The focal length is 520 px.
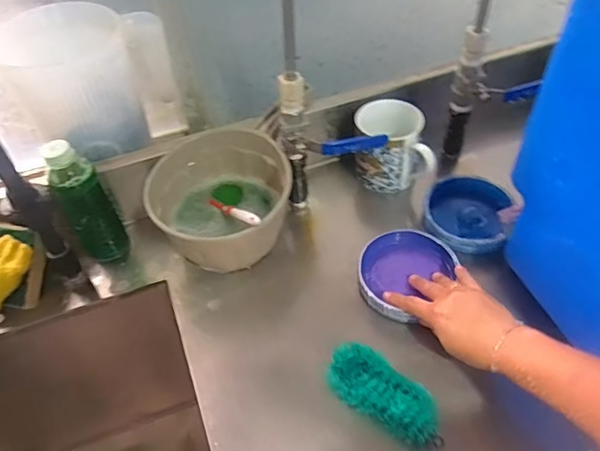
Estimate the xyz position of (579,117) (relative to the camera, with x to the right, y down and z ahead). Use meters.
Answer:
(0.240, -0.092, 0.441)

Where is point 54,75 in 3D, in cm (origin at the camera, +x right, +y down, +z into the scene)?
(-28.5, -17.3, 60.7)

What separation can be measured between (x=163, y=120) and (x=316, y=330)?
16.36 inches

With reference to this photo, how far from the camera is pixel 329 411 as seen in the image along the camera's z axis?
552 mm

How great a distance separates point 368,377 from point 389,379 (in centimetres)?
2.2

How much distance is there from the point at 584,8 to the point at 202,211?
18.70 inches

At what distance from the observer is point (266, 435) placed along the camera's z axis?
0.54 metres

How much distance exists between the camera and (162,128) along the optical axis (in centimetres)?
81.3

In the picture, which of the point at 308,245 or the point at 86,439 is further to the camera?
the point at 86,439

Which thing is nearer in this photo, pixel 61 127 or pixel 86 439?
pixel 61 127

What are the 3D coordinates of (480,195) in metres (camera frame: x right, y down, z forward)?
(0.255, -0.043, 0.727)

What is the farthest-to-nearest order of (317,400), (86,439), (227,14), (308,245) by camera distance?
(86,439), (308,245), (227,14), (317,400)

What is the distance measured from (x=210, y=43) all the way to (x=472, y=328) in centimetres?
49.6

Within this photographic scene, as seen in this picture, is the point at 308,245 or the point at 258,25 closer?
the point at 258,25

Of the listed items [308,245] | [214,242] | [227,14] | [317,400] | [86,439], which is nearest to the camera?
[317,400]

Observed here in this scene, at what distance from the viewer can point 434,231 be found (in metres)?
0.68

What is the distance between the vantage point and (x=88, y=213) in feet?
2.10

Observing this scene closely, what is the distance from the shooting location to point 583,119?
0.44 m

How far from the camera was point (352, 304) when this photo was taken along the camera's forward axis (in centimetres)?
70.0

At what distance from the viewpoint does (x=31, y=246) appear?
633mm

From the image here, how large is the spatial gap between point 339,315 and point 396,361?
0.10 metres

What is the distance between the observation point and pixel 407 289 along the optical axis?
63.3 cm

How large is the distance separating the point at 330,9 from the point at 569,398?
600 millimetres
